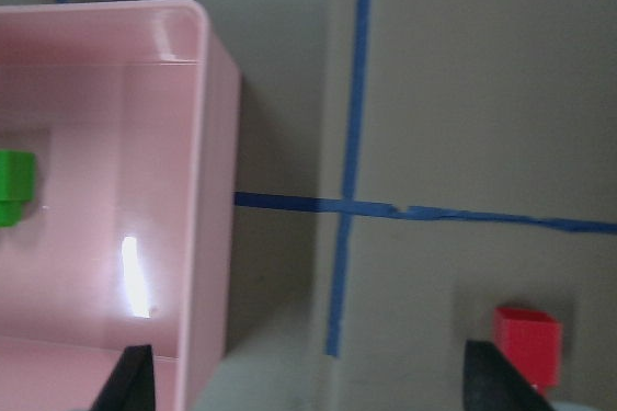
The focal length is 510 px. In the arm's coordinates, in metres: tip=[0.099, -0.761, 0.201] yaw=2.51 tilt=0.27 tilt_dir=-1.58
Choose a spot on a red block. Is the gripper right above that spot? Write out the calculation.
Red block: pixel (527, 334)
Going straight down, the gripper lands at: (333, 282)
Error right in the picture ≈ 0.120 m
Error up in the picture ≈ -0.030 m
Picture right, in the arm's axes = (cos(yaw), sin(yaw)) = (cos(2.51), sin(2.51)) = (-0.807, 0.590)
Picture up, in the arm's axes = (-sin(yaw), cos(yaw)) = (-0.590, -0.807)
Move = error right × picture right + error up × picture up = 0.120 × (-0.807, 0.590) + (-0.030) × (-0.590, -0.807) = (-0.079, 0.095) m
Target = tip + move = (0.099, -0.761) + (-0.079, 0.095) = (0.020, -0.666) m
Length of the move = √((-0.079)² + 0.095²) = 0.124 m
Lined up (within 0.02 m)? 0.124 ≥ 0.02, so no
